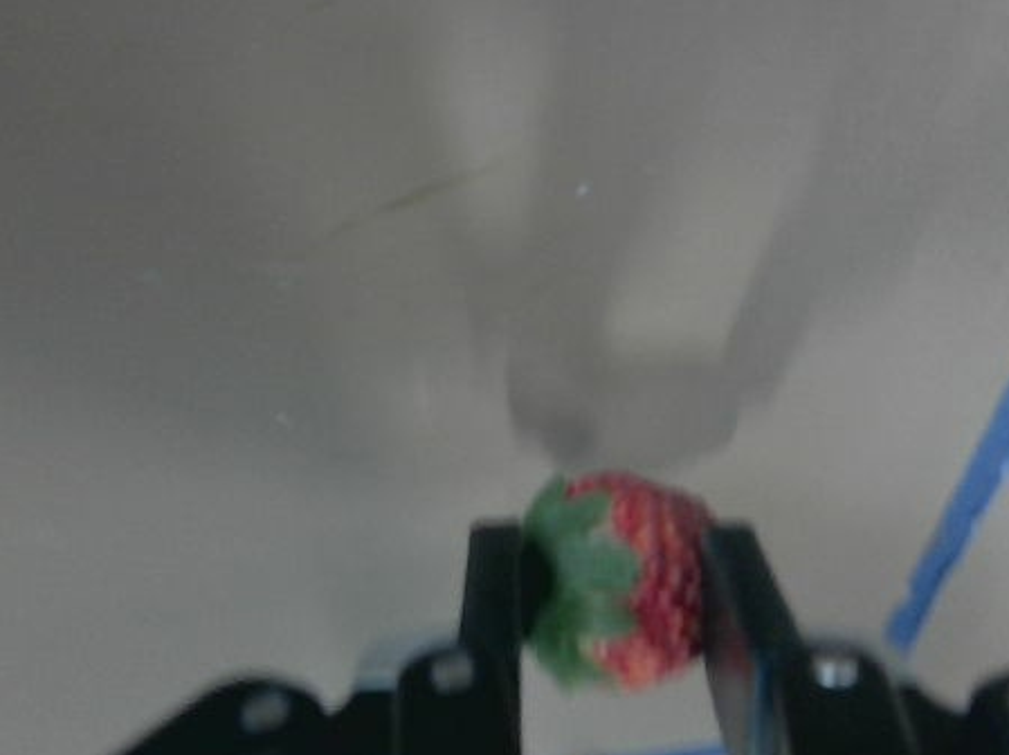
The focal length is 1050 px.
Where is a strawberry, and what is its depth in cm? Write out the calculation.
Position in the image: (619, 535)
Edge pixels: (611, 683), (619, 472)
Span in pixels = √((619 − 611)² + (683 − 472)²) = 211 px
True span ≈ 3.1 cm
Distance from the camera = focal length × true span / span in pixels = 1050 × 3.1 / 211 = 15.4 cm
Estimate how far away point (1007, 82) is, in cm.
13.6
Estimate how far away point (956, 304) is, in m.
0.164
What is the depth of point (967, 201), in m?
0.150
